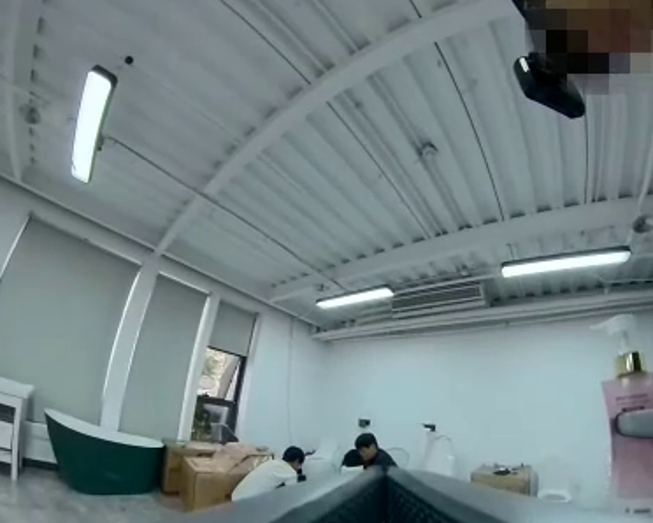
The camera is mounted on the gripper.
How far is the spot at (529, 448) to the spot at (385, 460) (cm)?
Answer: 181.8 centimeters
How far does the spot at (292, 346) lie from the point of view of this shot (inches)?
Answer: 178.1 inches
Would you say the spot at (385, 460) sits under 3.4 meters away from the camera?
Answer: Yes
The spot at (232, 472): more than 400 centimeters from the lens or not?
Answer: No
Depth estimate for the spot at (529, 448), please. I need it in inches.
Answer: 78.9 inches
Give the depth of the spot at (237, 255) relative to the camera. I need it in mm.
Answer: 3540 millimeters
